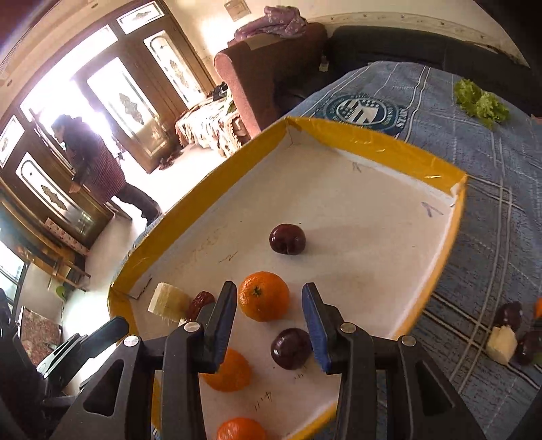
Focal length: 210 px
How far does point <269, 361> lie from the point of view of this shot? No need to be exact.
Around 13cm
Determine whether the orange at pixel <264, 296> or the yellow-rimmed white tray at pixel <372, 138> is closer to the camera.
The orange
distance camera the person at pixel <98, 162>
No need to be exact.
Around 109cm
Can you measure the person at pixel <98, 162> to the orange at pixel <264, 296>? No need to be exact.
Around 168cm
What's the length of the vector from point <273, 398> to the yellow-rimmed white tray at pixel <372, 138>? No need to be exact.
Around 24cm
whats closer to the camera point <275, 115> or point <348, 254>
Point <348, 254>
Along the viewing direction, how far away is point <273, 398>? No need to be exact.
Around 11cm
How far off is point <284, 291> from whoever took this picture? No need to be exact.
Around 14cm
